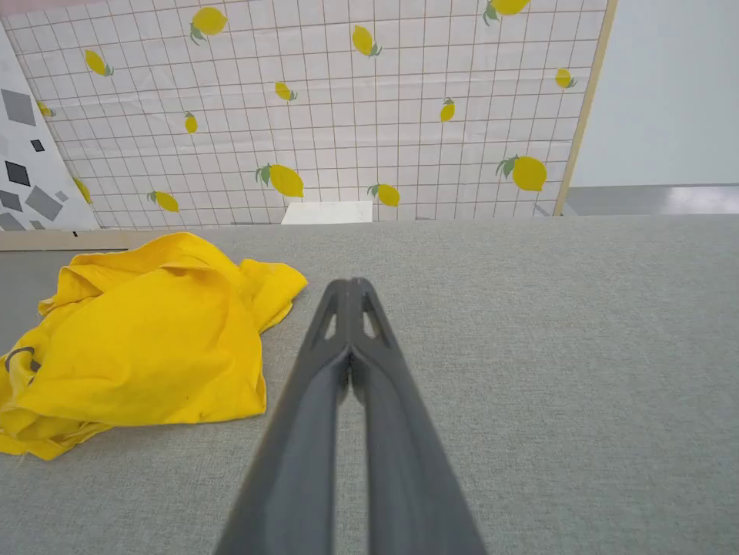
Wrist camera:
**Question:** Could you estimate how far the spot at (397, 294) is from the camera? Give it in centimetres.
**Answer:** Approximately 34.1 cm.

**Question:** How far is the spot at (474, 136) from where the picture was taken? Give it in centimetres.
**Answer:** Approximately 87.3 cm.

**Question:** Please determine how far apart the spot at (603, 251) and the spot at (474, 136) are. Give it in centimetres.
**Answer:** Approximately 57.1 cm.

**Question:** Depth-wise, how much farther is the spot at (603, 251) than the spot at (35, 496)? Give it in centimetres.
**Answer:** Approximately 17.3 cm.

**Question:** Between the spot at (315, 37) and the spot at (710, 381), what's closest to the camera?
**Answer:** The spot at (710, 381).

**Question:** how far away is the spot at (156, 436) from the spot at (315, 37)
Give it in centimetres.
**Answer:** Approximately 78.6 cm.

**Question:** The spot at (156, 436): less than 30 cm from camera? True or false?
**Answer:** True.

